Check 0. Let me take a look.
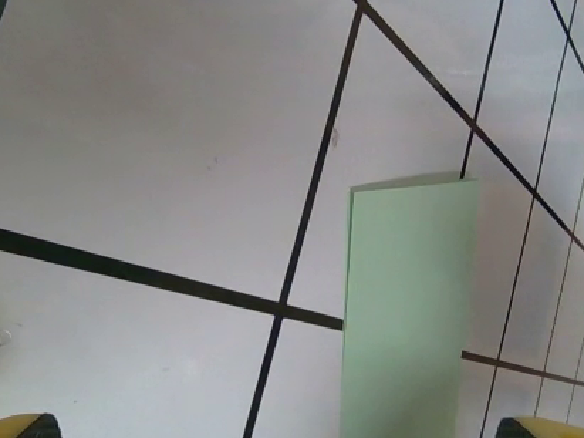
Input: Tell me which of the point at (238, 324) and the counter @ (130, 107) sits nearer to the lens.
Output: counter @ (130, 107)
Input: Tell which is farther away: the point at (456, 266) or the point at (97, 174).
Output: point at (456, 266)
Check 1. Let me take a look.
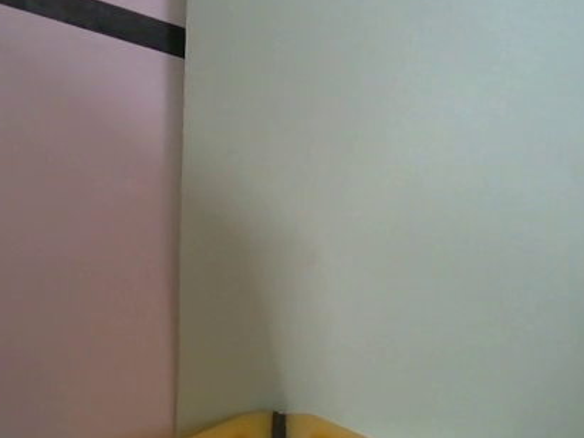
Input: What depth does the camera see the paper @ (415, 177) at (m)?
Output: 0.100
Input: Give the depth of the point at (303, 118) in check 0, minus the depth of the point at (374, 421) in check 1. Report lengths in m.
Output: 0.063
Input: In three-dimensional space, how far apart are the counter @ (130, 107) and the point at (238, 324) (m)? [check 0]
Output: 0.066
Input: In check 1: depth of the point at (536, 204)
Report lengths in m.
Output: 0.116
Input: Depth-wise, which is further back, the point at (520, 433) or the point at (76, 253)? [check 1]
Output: point at (520, 433)
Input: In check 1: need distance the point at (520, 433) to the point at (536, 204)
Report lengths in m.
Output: 0.051
